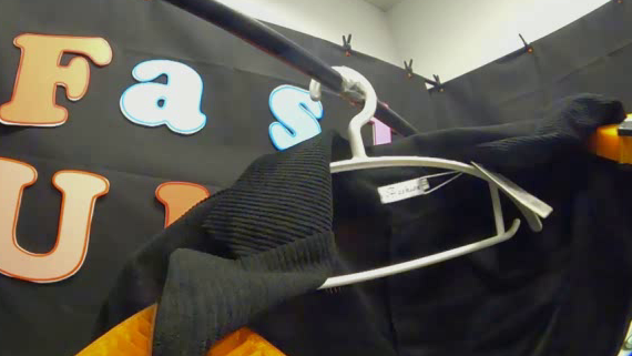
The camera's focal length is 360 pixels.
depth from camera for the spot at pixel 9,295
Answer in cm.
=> About 52.7 centimeters
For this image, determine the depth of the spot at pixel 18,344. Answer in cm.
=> About 51.7 centimeters
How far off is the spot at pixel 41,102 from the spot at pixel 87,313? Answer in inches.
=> About 22.9 inches
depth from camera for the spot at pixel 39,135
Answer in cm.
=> About 61.1 centimeters
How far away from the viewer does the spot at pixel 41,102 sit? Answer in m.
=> About 0.620 meters
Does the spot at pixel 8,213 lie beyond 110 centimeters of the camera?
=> No
